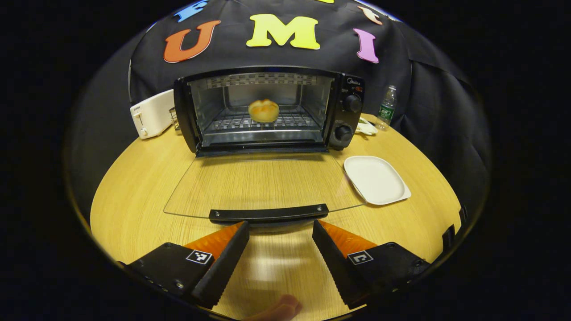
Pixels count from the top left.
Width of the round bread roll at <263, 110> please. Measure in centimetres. 6.4
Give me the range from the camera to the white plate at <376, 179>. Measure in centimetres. 24.0
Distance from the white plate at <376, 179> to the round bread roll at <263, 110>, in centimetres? 27.7
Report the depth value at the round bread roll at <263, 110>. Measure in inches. 10.7
